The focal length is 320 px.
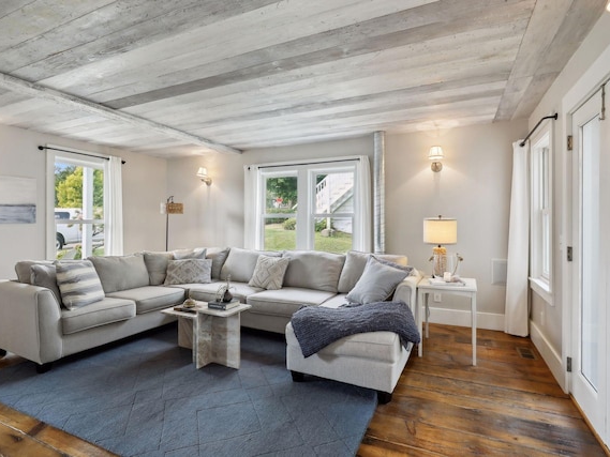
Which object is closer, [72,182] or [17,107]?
[17,107]

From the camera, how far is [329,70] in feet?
7.90

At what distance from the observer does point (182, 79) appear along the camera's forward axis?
102 inches

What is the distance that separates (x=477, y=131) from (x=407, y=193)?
1045mm

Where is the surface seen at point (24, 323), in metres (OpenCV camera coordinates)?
(-2.30, 0.78, 2.70)

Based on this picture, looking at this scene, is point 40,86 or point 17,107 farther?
point 17,107

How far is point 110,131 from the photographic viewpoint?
161 inches

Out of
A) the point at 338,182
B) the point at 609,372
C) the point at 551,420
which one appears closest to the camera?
the point at 609,372

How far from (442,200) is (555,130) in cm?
148

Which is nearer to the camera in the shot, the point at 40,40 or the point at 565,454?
the point at 565,454

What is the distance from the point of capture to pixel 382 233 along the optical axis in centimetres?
402

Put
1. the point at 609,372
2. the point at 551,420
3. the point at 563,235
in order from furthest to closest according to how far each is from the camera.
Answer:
the point at 563,235 → the point at 551,420 → the point at 609,372

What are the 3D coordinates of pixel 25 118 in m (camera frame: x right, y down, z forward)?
(-3.03, -1.20, 3.58)

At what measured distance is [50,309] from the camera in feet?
8.80

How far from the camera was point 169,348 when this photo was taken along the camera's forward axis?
10.5 feet

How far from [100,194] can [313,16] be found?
4474mm

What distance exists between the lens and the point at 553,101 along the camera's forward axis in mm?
2616

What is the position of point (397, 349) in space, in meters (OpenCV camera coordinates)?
(0.64, 0.83, 2.22)

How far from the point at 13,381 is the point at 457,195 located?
14.9ft

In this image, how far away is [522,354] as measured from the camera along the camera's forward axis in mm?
2968

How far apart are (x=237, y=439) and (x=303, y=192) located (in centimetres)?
341

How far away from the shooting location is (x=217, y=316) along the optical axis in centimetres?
277

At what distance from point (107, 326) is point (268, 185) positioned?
9.49 feet
